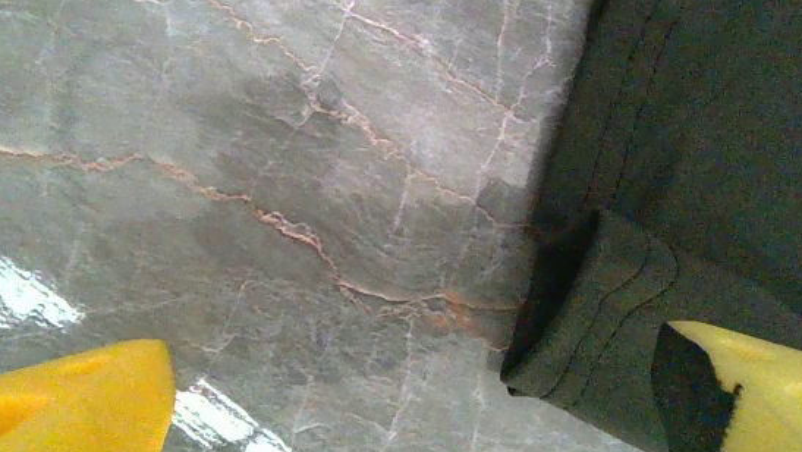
vertical fingertip jog to the shirt seen at [733, 81] in wrist frame: 0.021m up
fingertip plane to the shirt seen at [733, 81]: 0.073m
